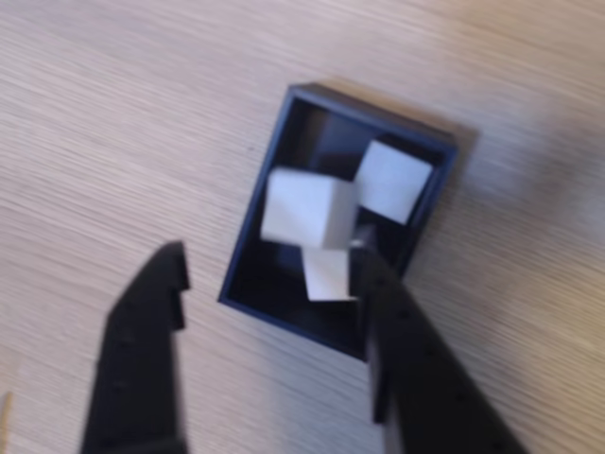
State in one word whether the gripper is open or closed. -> open
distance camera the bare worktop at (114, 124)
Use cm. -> 20.7 centimetres
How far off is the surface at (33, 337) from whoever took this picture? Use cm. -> 22.7 centimetres
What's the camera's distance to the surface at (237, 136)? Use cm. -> 19.4 centimetres
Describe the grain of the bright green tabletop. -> The tabletop isn't bright green; it is a light wood colour with fine streaks of grain.
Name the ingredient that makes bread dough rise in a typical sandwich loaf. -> yeast
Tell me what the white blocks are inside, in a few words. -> a black open-topped box
